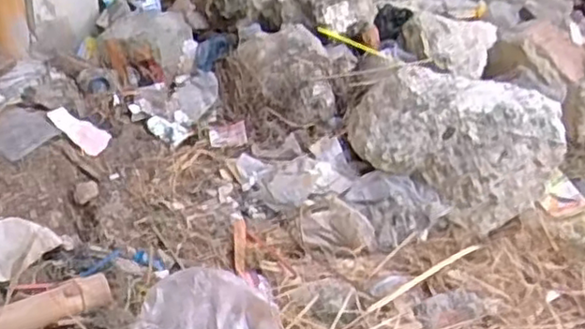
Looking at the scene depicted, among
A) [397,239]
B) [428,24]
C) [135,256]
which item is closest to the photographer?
[135,256]

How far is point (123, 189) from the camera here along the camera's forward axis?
1.145 metres

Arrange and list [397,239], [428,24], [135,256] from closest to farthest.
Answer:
[135,256] → [397,239] → [428,24]

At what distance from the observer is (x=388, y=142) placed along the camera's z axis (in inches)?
46.92

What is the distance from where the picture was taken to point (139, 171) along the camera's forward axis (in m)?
1.188

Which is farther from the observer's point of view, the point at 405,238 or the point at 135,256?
the point at 405,238

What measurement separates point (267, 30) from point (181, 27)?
0.184 m

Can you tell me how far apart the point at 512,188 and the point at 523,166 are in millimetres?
48

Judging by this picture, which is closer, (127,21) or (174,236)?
(174,236)

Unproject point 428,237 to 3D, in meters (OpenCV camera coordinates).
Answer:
(0.231, 0.129, 1.183)

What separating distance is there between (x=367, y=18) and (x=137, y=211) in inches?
25.71

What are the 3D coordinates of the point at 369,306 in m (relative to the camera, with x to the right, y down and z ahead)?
(0.113, 0.215, 1.002)

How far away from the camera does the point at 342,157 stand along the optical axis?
1272 millimetres

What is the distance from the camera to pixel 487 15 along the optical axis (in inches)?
63.67

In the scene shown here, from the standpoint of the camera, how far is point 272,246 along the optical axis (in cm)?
110.5

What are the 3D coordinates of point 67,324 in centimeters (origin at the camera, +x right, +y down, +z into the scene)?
(-30.6, 21.7, 85.2)

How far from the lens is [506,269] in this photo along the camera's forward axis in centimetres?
114.9

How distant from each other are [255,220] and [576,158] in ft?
2.105

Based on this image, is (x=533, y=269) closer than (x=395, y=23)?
Yes

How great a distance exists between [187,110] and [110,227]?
380 mm

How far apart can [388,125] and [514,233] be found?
0.287m

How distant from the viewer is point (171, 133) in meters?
1.286

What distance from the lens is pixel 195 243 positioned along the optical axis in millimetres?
1068
